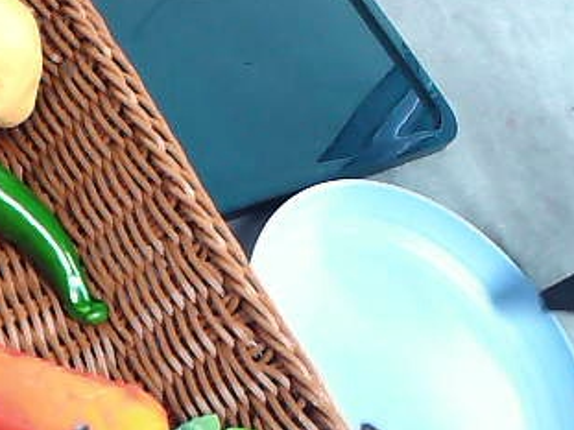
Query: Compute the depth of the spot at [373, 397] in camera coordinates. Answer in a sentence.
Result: Looking through the camera, the spot at [373, 397] is about 15.0 in away.
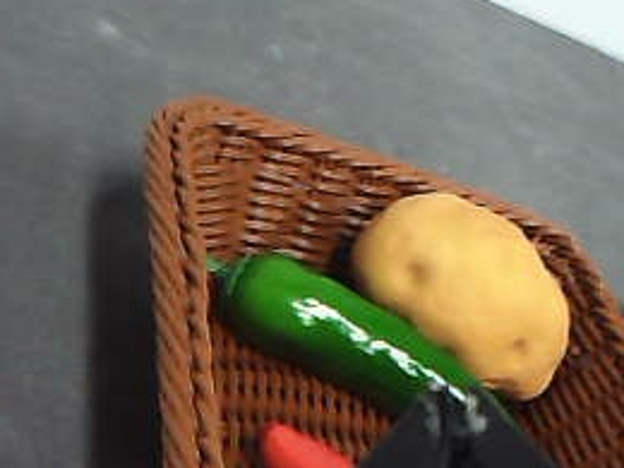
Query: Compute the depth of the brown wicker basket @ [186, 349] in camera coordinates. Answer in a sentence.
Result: Looking through the camera, the brown wicker basket @ [186, 349] is about 11.7 in away.
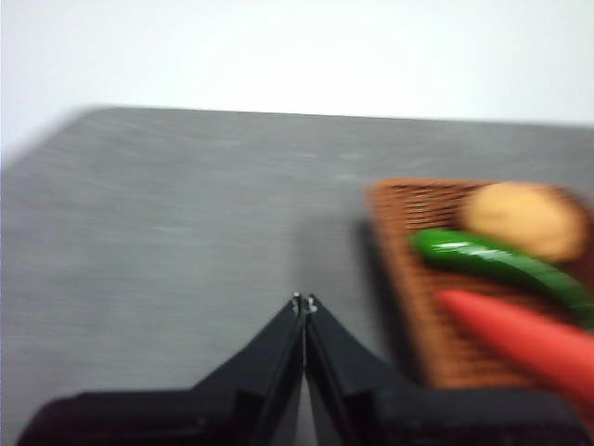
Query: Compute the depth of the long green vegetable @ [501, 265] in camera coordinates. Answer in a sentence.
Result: Looking through the camera, the long green vegetable @ [501, 265] is about 13.0 in away.
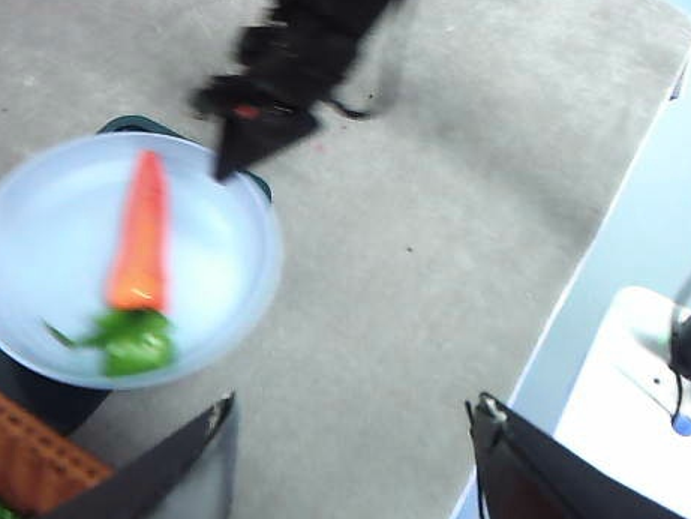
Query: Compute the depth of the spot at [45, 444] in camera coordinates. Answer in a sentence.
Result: Looking through the camera, the spot at [45, 444] is about 15.2 in away.
